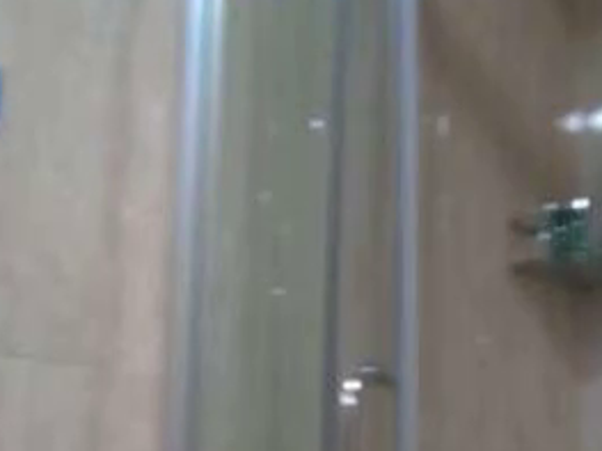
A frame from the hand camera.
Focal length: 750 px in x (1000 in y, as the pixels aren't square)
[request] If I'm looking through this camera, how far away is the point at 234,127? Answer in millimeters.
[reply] 1099 millimeters
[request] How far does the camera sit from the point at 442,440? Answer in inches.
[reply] 46.9 inches
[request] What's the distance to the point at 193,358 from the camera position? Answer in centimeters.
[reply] 101.4 centimeters
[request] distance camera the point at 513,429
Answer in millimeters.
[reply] 1274 millimeters
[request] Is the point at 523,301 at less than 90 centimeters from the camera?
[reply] no
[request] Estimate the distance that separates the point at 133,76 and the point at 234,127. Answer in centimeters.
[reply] 14.4 centimeters
